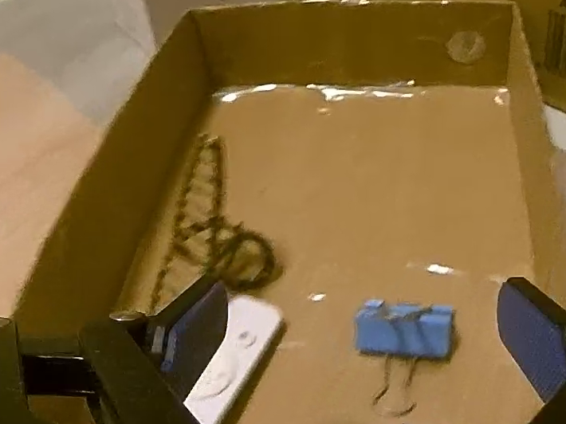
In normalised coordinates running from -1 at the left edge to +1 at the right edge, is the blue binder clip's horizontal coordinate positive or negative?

positive

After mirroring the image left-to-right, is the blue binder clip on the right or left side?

left

